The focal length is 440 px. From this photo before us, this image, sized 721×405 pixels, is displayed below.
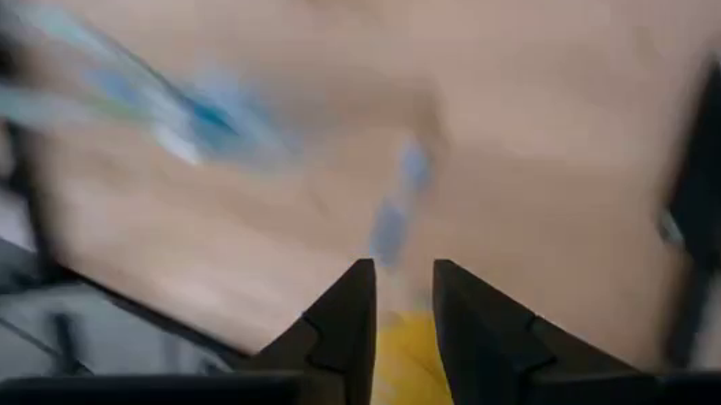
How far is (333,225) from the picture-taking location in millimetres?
466

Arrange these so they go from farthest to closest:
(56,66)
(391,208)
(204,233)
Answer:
(56,66), (204,233), (391,208)

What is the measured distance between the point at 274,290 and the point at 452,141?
0.29m

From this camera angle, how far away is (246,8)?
44.4cm

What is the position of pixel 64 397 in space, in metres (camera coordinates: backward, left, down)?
(-0.034, 0.023, 0.015)

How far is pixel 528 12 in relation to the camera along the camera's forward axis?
321 mm

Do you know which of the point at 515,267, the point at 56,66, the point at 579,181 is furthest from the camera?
the point at 56,66

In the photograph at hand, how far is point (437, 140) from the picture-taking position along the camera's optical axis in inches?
15.08

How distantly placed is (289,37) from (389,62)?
0.361 feet

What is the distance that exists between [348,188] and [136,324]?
0.50 meters

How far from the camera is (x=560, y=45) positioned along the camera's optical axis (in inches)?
12.46

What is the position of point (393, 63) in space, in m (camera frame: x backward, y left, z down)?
(-0.384, -0.029, -0.120)

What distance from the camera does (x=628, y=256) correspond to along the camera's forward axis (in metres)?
0.33

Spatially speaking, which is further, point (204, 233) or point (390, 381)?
point (204, 233)

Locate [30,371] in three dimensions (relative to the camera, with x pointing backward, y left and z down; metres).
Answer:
(-0.860, 0.637, 0.327)

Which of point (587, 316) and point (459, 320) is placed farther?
point (587, 316)

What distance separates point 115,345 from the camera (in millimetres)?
780

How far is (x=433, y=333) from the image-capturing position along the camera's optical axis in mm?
403

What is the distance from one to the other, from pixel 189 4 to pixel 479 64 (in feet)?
1.07

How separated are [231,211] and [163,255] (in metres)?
0.17

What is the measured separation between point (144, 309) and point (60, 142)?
288 mm

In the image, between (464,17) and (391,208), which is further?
(391,208)

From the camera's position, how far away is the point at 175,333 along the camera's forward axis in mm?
670
